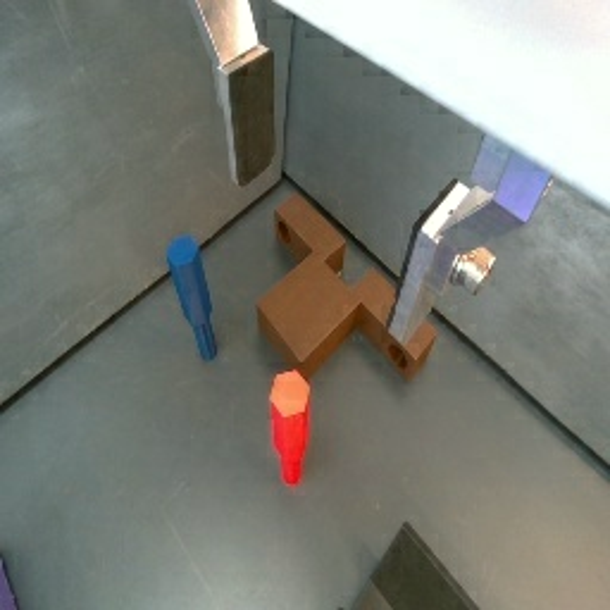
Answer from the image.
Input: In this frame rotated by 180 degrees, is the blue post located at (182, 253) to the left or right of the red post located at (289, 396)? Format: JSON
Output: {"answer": "right"}
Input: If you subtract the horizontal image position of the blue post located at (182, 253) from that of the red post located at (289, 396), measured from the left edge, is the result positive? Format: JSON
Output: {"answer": "yes"}
